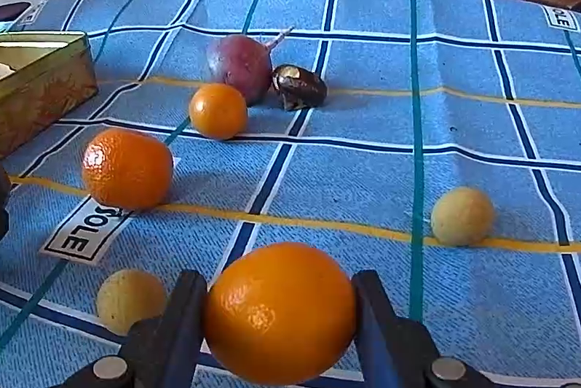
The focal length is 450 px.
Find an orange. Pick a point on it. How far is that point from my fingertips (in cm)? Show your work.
Where the fingertips would meet: at (278, 290), depth ~ 12.9 cm
Orange: at (281, 312), depth ~ 9.6 cm
Forward = object depth - fingertip depth = 9.6 - 12.9 = -3.3 cm
Right of the fingertips ~ 0.0 cm
Down from the fingertips ~ -0.4 cm
Total distance = sqrt(forward**2 + right**2 + down**2) = sqrt((-3.3)**2 + 0.0**2 + (-0.4)**2) = 3.3 cm
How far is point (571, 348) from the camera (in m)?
0.136
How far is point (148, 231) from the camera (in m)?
0.207
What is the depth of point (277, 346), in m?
0.094
